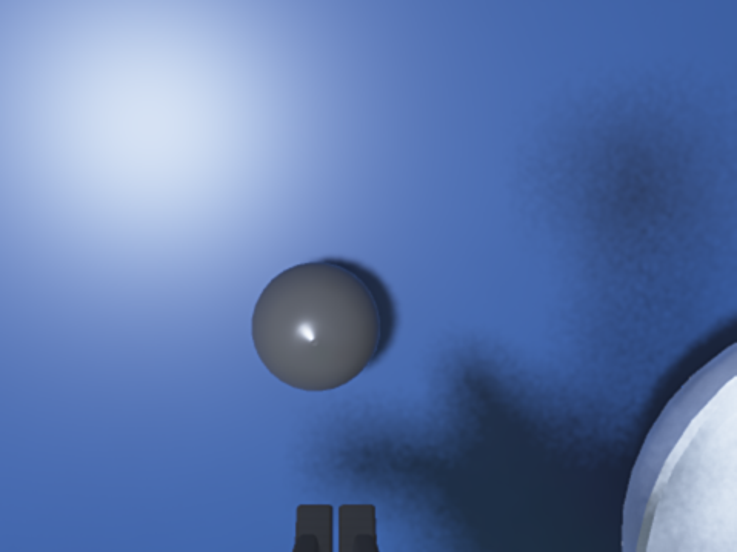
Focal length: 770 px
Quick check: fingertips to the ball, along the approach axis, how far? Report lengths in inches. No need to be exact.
4 in.
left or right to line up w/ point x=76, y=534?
Left.
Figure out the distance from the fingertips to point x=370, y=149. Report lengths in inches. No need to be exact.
6 in.
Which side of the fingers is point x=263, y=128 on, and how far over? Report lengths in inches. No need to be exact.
1 in left.
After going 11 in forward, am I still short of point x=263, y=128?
No.
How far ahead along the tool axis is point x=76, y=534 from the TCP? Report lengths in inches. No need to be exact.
4 in.
